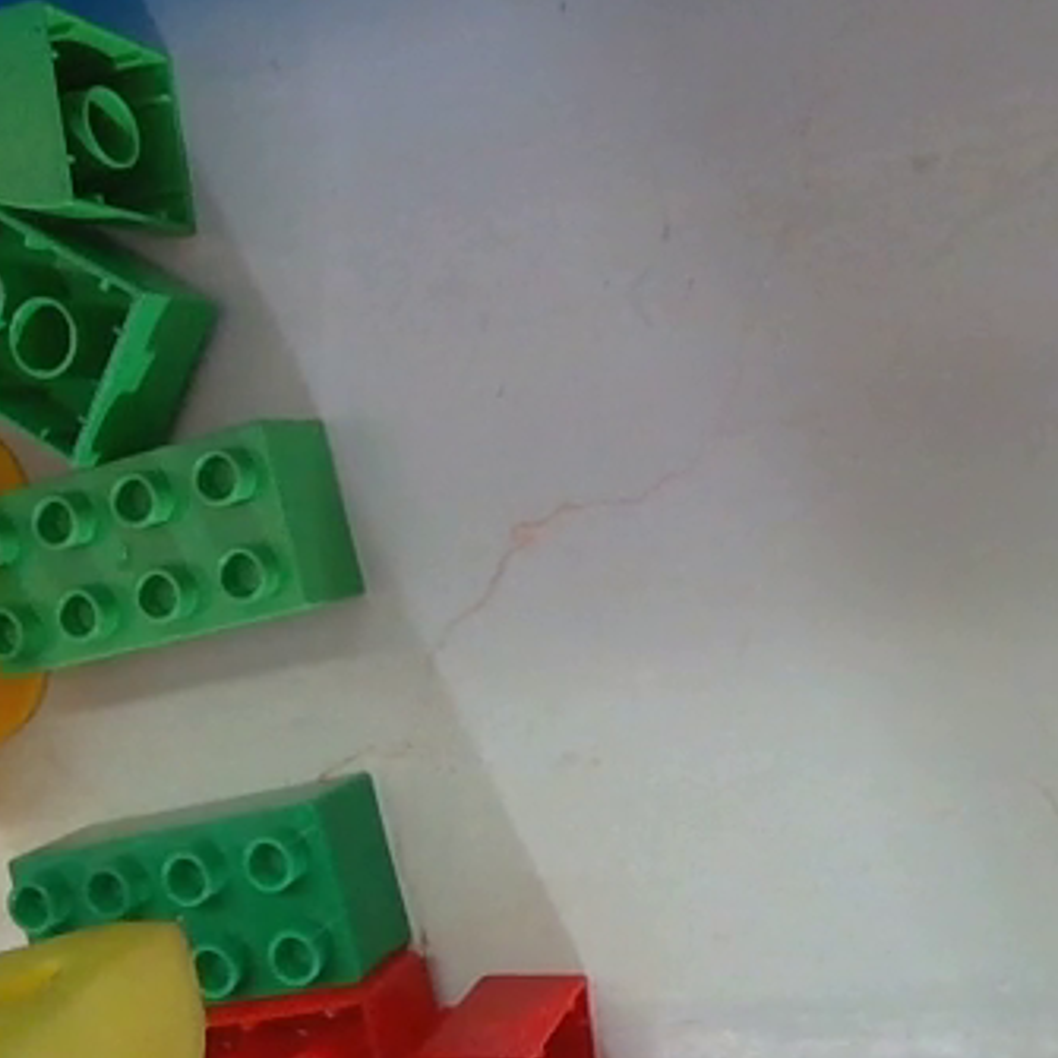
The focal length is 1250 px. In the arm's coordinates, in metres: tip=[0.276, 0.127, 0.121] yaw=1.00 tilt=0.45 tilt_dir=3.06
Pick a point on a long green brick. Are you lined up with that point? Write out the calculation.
Long green brick: pixel (279, 879)
Going straight down, the gripper lands at: (867, 708)
Offset right in the image ≈ -0.093 m
Offset up in the image ≈ -0.029 m
Image right, in the arm's axes = (cos(yaw), sin(yaw)) = (cos(1.00), sin(1.00)) = (0.540, 0.841)
Image up, in the arm's axes = (-sin(yaw), cos(yaw)) = (-0.841, 0.540)
Move = offset right · image right + offset up · image up = -0.093 · (0.540, 0.841) + (-0.029) · (-0.841, 0.540) = (-0.026, -0.094) m
Goal = tip + move = (0.276, 0.127) + (-0.026, -0.094) = (0.250, 0.033) m
Length of the move = √((-0.026)² + (-0.094)²) = 0.098 m
Lined up (within 0.02 m)? 0.098 ≥ 0.02, so no
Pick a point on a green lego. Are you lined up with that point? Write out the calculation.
Green lego: pixel (74, 339)
Going straight down, the gripper lands at: (867, 708)
Offset right in the image ≈ -0.127 m
Offset up in the image ≈ 0.060 m
Image right, in the arm's axes = (cos(yaw), sin(yaw)) = (cos(1.00), sin(1.00)) = (0.540, 0.841)
Image up, in the arm's axes = (-sin(yaw), cos(yaw)) = (-0.841, 0.540)
Move = offset right · image right + offset up · image up = -0.127 · (0.540, 0.841) + 0.060 · (-0.841, 0.540) = (-0.119, -0.074) m
Goal = tip + move = (0.276, 0.127) + (-0.119, -0.074) = (0.157, 0.053) m
Length of the move = √((-0.119)² + (-0.074)²) = 0.140 m
Lined up (within 0.02 m)? 0.140 ≥ 0.02, so no
